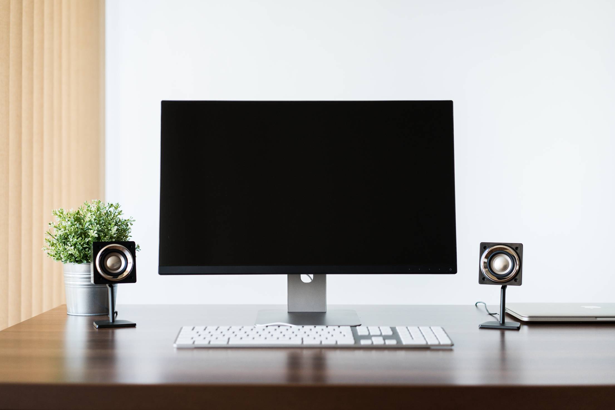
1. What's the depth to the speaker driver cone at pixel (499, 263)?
About 125 centimeters
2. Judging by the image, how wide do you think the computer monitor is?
About 53 centimeters
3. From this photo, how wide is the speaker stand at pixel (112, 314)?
About 7 centimeters
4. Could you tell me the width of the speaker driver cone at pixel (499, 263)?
About 7 centimeters
